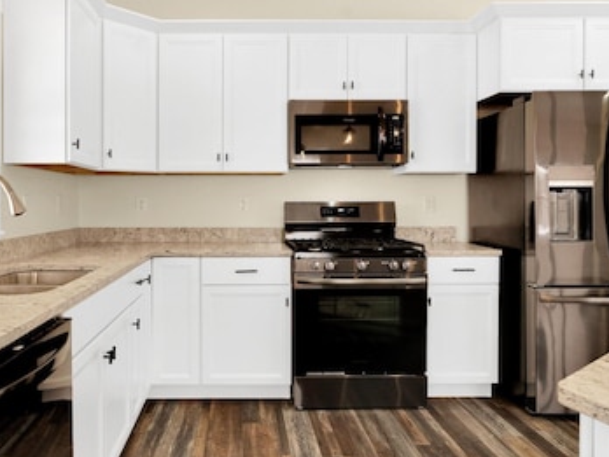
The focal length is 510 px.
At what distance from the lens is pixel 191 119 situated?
10.4ft

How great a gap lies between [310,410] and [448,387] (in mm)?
871

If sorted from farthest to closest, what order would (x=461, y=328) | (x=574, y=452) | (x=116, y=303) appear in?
1. (x=461, y=328)
2. (x=574, y=452)
3. (x=116, y=303)

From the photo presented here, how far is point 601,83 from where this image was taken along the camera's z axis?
3309 mm

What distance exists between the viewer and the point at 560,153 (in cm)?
298

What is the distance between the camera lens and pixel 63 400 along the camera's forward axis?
1.37 m

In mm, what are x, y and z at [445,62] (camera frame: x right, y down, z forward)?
(885, -1078, 3393)

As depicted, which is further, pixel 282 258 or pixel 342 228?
pixel 342 228

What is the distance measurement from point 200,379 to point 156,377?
25 centimetres

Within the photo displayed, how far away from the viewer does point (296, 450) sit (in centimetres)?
247

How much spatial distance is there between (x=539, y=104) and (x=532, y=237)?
0.73m

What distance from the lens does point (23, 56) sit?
7.29ft

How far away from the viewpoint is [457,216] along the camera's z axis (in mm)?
3824

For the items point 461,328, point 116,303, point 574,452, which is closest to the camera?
point 116,303

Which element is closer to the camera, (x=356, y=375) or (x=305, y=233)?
(x=356, y=375)

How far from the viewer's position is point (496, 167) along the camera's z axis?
10.9ft

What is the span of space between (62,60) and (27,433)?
1755 mm

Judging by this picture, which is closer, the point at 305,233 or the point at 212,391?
the point at 212,391

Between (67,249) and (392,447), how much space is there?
215 centimetres

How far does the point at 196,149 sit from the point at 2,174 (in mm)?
1231

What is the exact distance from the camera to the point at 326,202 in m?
3.65

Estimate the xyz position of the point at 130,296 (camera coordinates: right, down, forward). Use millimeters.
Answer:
(-836, 323, 2358)

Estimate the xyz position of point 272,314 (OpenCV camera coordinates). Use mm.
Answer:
(-205, 495, 3004)
